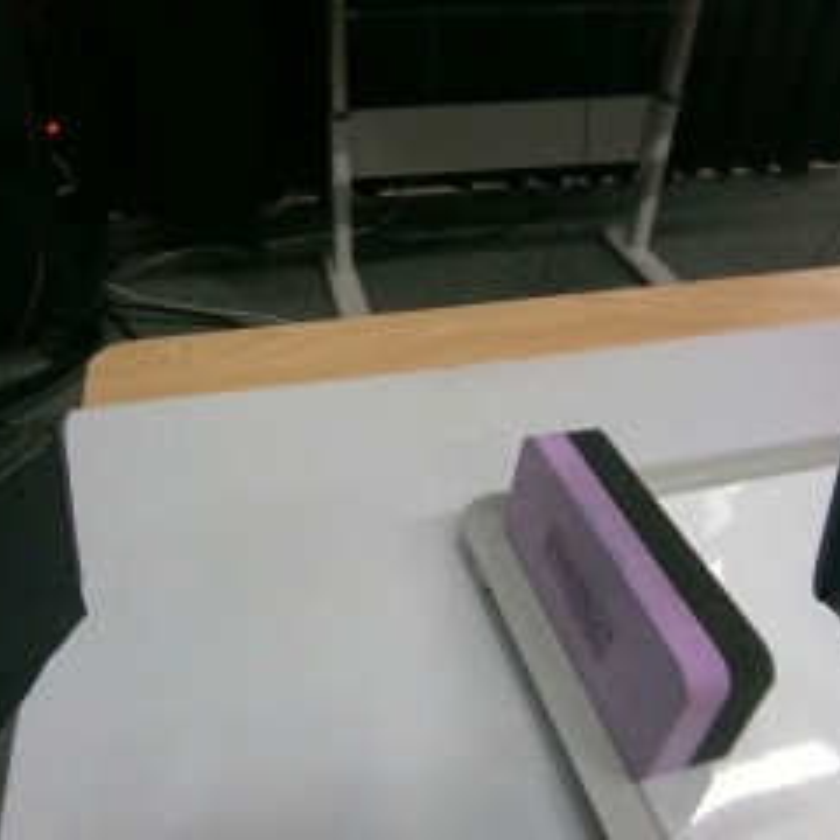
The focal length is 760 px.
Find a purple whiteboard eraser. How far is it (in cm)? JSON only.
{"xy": [666, 649], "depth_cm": 19.8}
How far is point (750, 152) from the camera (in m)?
2.33
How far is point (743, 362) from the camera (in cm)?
41.3
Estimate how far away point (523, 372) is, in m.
0.41
